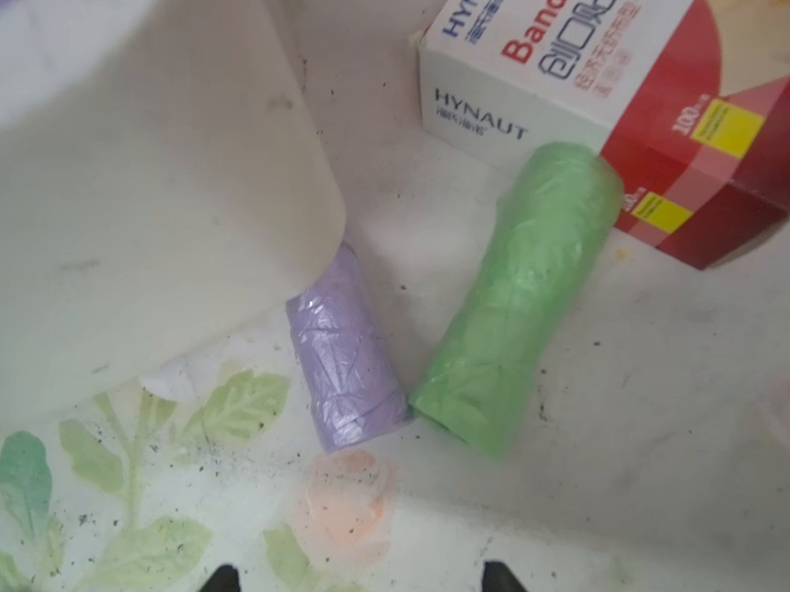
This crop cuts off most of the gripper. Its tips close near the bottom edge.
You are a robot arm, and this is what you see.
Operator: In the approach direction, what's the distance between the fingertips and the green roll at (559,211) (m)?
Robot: 0.086 meters
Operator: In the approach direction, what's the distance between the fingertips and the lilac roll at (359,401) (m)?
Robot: 0.065 meters
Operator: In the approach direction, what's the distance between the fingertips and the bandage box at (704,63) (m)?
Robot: 0.096 meters
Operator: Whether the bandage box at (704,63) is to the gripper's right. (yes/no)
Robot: Yes
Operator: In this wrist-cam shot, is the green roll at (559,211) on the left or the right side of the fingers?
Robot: Right
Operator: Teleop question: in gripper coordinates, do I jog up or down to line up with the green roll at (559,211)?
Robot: Up
